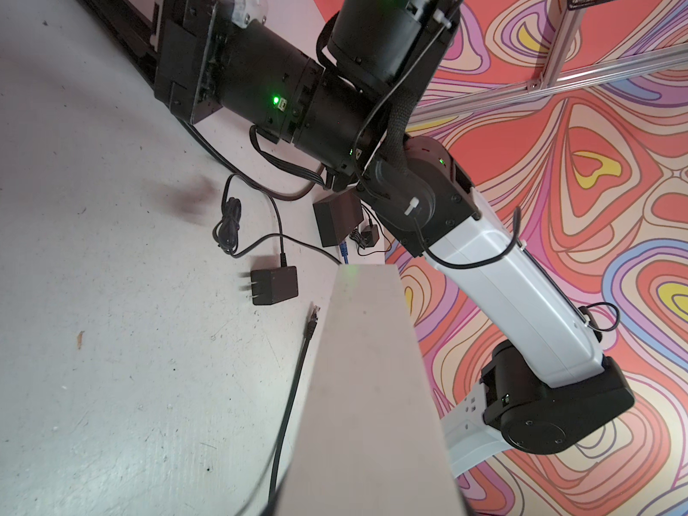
The depth of the spot at [262, 232] is 33.7 cm.
The spot at [574, 59] and the spot at [120, 308] differ in depth, and the closer of them is the spot at [120, 308].
The z-distance from the camera to the spot at [143, 251] is 21.9 cm.
The spot at [314, 259] is at a depth of 44.0 cm.
